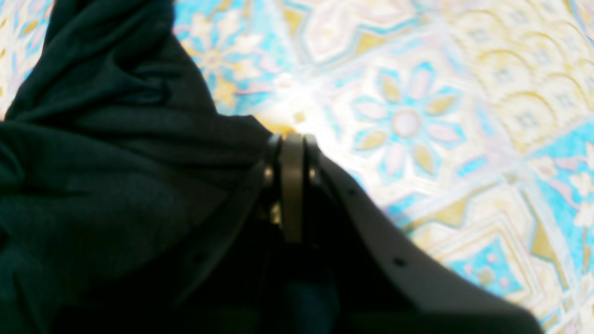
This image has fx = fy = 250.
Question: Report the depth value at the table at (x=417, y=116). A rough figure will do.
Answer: 15 centimeters

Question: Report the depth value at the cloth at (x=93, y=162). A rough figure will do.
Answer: 13 centimeters

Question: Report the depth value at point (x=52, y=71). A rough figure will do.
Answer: 14 centimeters

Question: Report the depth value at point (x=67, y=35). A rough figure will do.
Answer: 13 centimeters

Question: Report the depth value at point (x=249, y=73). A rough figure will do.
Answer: 16 centimeters

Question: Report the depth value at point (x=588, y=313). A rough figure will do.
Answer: 13 centimeters

